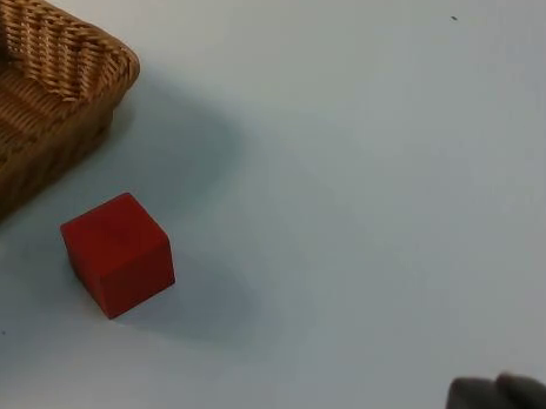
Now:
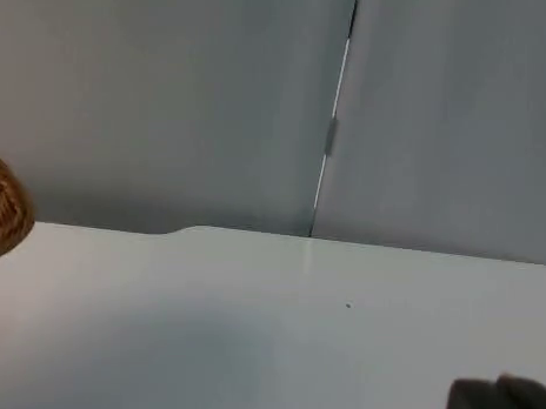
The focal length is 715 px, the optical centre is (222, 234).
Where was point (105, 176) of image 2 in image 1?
out of view
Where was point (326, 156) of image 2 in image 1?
out of view
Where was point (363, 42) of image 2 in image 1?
out of view
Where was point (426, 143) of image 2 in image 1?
out of view
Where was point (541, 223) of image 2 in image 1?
out of view
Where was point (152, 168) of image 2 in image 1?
out of view
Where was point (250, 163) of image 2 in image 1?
out of view
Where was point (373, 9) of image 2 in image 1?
out of view
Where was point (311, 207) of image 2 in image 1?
out of view
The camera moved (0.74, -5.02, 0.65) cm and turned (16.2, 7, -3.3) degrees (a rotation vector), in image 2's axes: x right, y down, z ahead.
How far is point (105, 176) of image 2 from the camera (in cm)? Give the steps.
Same point in image 1: out of view, so can't triangulate
Depth: about 82.0 cm
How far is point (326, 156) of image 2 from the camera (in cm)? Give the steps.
Same point in image 1: out of view, so can't triangulate
Depth: about 78.2 cm
